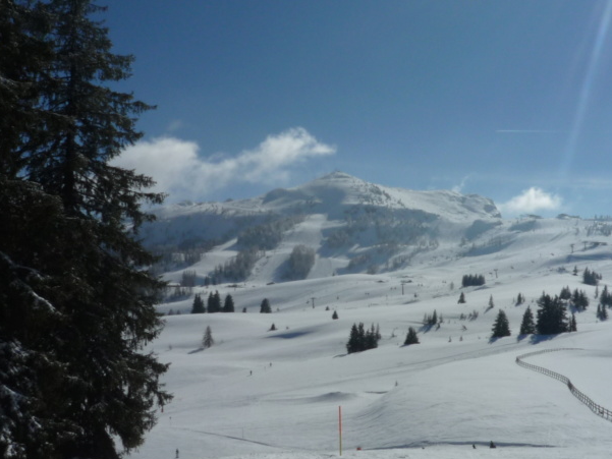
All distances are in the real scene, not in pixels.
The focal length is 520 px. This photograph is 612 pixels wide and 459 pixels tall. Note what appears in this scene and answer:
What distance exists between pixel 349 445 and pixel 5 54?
2498 centimetres

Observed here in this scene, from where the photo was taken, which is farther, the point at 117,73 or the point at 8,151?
the point at 117,73

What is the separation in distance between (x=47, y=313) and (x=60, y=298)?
118 centimetres

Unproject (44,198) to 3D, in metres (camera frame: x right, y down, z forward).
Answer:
(-5.53, -0.62, 11.91)

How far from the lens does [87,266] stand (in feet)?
48.5

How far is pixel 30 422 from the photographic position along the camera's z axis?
1113 centimetres

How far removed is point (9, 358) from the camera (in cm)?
1128

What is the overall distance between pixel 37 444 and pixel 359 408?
31120 millimetres

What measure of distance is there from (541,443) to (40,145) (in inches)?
926

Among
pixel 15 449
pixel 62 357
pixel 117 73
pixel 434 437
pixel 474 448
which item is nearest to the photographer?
pixel 15 449

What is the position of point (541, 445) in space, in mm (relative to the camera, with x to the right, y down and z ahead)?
(11133, 10199, 22897)

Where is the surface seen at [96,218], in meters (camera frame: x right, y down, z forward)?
(-5.78, -0.27, 15.39)

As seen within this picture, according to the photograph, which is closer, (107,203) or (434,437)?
(107,203)

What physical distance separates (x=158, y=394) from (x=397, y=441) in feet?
55.2

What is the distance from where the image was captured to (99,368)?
14496 millimetres

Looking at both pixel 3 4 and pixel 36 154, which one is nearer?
pixel 3 4

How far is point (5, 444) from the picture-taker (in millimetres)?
10654

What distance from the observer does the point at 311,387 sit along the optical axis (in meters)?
54.4

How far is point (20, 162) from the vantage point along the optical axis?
13101 millimetres

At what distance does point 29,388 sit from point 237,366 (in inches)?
2719

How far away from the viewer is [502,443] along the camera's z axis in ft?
78.9

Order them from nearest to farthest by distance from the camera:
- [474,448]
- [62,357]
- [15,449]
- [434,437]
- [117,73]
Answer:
[15,449] → [62,357] → [117,73] → [474,448] → [434,437]

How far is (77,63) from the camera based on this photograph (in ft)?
52.2
